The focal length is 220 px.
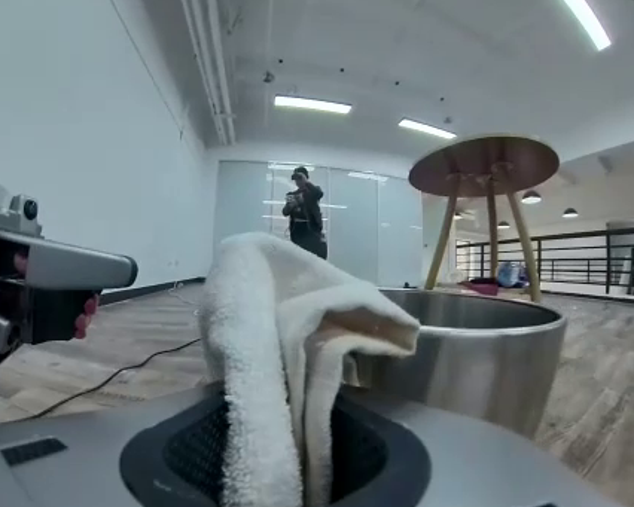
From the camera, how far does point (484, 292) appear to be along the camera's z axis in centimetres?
61.9

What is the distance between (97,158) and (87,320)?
172.1 cm

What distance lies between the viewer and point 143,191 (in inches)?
68.05

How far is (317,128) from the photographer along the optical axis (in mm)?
4312

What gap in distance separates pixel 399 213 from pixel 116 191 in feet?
15.80

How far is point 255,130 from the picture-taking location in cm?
400.1

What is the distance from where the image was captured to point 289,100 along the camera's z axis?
3.01 metres

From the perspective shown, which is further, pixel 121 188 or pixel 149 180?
pixel 149 180

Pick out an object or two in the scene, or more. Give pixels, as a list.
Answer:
- bin (485, 362)
- cloth (268, 379)

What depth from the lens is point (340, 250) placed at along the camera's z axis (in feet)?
14.43

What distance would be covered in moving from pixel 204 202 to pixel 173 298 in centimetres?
245.6

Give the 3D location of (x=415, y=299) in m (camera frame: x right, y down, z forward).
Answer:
(0.127, 0.057, 0.279)

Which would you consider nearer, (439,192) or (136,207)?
(439,192)

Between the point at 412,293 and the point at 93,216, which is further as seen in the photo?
the point at 93,216

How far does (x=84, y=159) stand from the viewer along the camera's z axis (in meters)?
0.91

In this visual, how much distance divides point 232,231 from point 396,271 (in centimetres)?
340.9

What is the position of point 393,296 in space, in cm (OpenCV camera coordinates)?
(10.1, 5.5, 29.0)

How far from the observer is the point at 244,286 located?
9.5 cm
